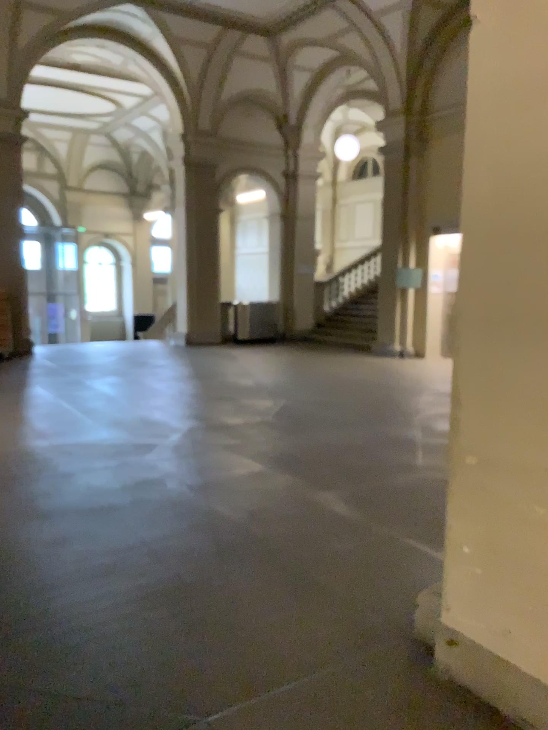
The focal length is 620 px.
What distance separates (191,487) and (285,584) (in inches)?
61.7

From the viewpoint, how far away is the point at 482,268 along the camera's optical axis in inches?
85.7

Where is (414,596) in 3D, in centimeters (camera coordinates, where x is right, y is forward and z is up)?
(68, 303, -115)

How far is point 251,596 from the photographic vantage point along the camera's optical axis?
9.97 feet

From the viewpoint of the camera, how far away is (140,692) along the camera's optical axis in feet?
7.64

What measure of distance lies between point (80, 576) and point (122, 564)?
0.23m

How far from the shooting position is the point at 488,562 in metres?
2.23

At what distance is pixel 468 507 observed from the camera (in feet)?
7.53

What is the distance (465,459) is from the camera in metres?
2.29

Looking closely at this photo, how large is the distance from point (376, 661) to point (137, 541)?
167cm

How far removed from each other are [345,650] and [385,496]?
1907 mm

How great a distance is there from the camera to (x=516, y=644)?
2.15 metres

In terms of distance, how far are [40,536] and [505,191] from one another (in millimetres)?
3167

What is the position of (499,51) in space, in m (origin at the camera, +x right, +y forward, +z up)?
(0.75, 2.07, 1.04)

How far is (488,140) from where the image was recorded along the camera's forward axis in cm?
212

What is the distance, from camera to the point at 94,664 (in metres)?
2.49

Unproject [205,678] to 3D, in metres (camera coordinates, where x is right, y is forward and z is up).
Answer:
(-0.27, 2.41, -1.23)

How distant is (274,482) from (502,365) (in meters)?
2.85
